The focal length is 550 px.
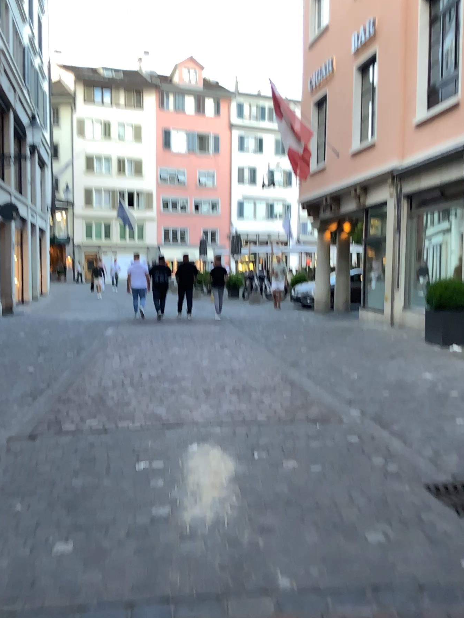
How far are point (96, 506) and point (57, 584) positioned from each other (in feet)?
2.20

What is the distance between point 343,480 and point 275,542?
89 cm

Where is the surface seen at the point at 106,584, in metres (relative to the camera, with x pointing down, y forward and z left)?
(1.08, 2.19, 0.49)

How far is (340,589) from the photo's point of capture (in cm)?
216

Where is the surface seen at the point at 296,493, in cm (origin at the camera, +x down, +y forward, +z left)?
(104, 315, -37)

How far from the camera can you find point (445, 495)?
3.00m

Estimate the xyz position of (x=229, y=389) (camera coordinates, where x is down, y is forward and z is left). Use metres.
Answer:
(0.71, 4.89, 0.03)

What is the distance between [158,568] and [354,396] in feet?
9.21

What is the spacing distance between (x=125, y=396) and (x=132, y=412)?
1.25 ft

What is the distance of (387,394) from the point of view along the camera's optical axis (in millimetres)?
4781

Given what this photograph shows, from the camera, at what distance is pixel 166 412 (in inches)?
169

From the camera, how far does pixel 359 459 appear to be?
139 inches

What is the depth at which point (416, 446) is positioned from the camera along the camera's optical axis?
3680mm

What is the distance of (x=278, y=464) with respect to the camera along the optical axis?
3441 mm

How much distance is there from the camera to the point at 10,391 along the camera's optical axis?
4835 mm

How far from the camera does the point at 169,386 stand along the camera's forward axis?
494cm

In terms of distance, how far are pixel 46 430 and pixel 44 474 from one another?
802mm

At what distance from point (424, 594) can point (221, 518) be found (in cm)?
104
